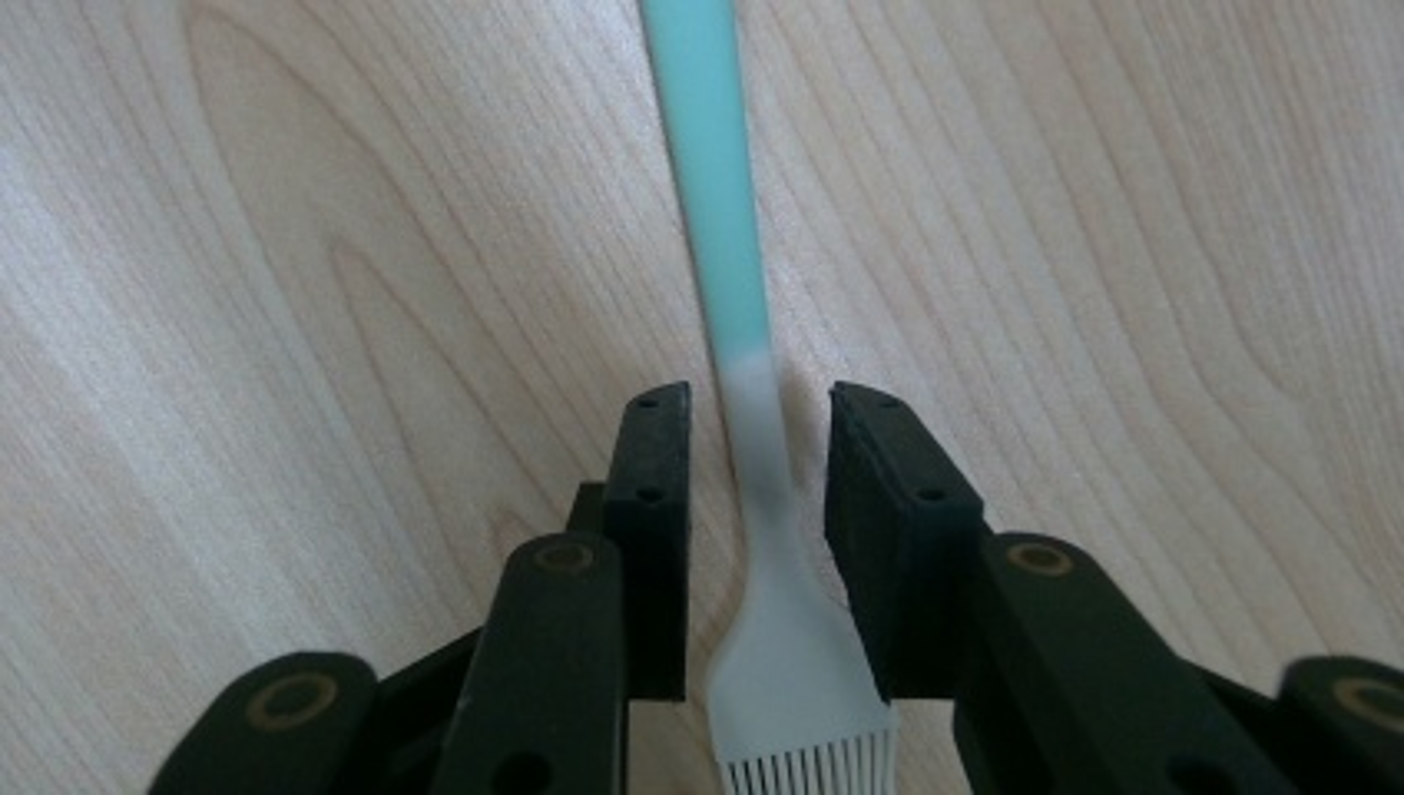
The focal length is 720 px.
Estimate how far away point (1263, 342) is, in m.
0.128
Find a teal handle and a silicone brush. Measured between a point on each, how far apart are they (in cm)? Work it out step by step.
Teal handle: pixel (730, 266), depth: about 11.6 cm
Silicone brush: pixel (802, 720), depth: about 12.6 cm
Offset in the image plane: about 7.9 cm
Depth offset = 12.6 - 11.6 = 1.0 cm
Total distance = sqrt(offset in the image plane^2 + depth offset^2) = sqrt(7.9^2 + 1.0^2) = 8.0 cm
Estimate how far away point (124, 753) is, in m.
0.118
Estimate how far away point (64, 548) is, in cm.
11.3
